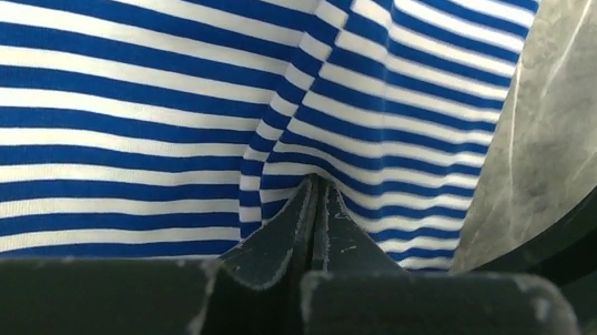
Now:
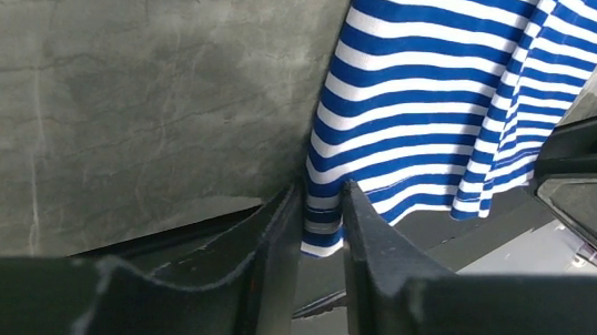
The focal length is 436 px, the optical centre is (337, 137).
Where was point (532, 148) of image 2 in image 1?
hidden
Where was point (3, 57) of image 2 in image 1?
out of view
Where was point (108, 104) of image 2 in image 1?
out of view
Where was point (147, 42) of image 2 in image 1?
out of view
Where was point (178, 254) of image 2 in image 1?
on the gripper
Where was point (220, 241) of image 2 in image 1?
on the gripper
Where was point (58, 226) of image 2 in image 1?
out of view
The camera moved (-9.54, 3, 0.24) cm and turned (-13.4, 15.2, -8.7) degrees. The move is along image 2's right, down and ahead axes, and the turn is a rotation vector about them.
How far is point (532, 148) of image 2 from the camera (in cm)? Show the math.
In image 1: hidden, so can't triangulate
Depth by eye ~ 24.5 cm
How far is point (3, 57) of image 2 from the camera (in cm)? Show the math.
In image 1: out of view, so can't triangulate
Depth by eye ~ 7.6 cm
